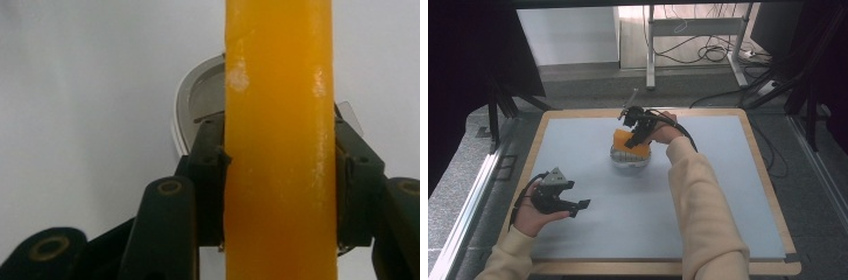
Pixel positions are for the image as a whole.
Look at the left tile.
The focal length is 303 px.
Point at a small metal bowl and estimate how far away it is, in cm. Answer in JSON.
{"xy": [191, 104], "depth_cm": 16.0}
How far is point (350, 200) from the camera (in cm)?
7.7
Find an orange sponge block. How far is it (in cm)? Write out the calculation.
Location: (277, 128)
Endpoints: (225, 129), (334, 129)
Apparent size = 334 - 225 = 109 px
Real size ≈ 3.1 cm
Distance = focal length · real size / apparent size = 303 · 3.1 / 109 = 8.6 cm
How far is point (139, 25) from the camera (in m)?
0.225
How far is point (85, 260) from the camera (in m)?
0.057
